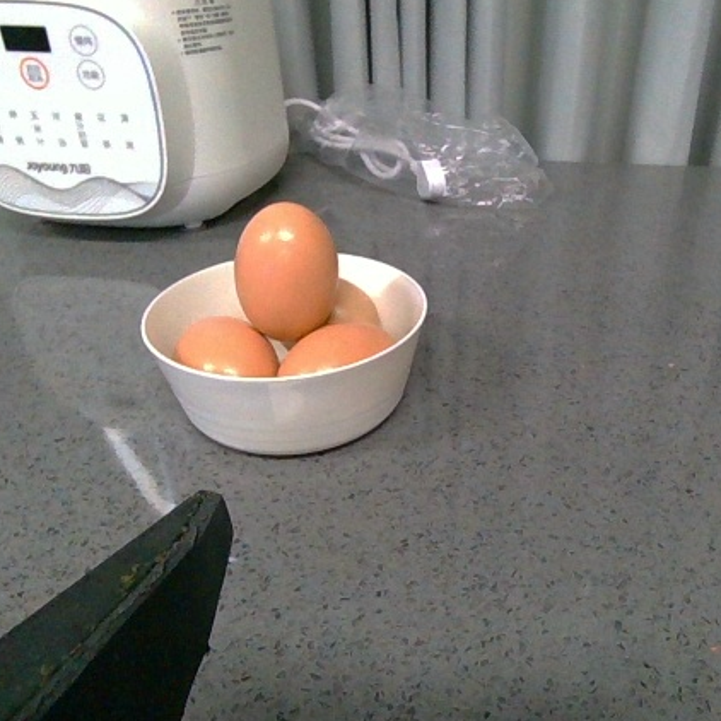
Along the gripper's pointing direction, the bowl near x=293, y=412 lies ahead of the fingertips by 13.4 centimetres.
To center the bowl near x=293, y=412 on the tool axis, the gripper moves 6.3 centimetres left and 7.5 centimetres down.
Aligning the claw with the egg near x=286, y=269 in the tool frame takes 6.9 centimetres left and 3.5 centimetres down.
